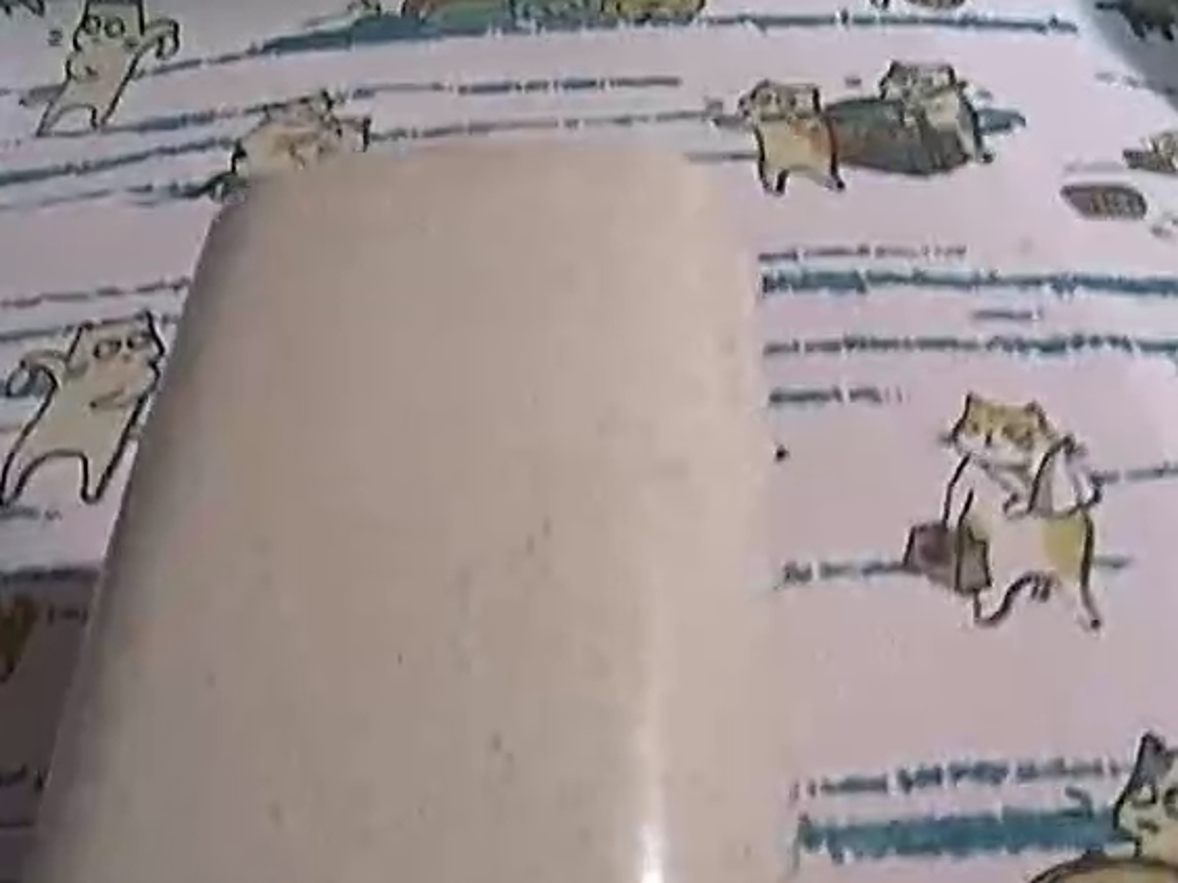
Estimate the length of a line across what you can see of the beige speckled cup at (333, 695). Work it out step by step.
Real span ≈ 5.6 cm
Edges: (74, 695), (773, 695)
Span in pixels = 773 − 74 = 699 px
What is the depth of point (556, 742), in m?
0.09
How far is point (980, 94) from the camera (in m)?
0.26
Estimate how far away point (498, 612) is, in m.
0.10
